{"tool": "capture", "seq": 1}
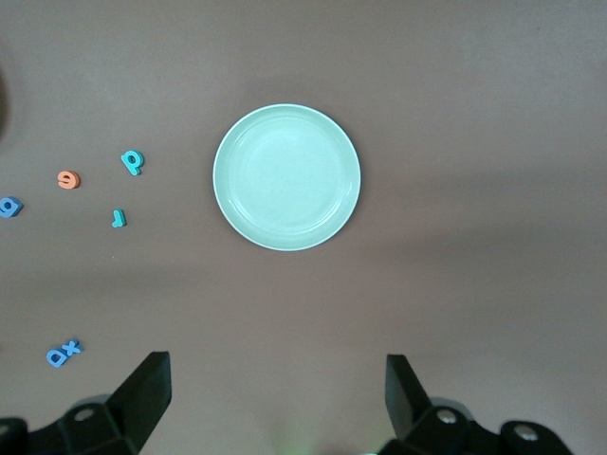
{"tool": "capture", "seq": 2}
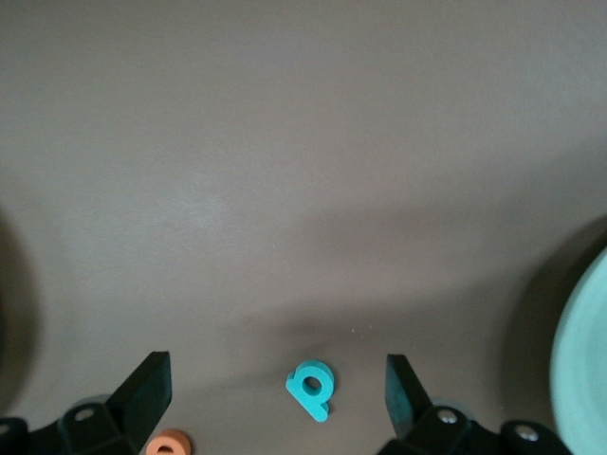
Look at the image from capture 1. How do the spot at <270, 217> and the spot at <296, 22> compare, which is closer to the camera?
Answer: the spot at <296, 22>
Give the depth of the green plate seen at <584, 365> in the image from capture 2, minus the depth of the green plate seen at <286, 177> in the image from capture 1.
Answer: -12.7 inches
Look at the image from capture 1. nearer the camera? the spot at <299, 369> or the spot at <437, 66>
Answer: the spot at <437, 66>
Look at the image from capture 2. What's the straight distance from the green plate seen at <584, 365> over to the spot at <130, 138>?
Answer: approximately 11.1 inches
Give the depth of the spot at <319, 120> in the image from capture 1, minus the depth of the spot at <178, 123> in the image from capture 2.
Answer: 10.2 inches
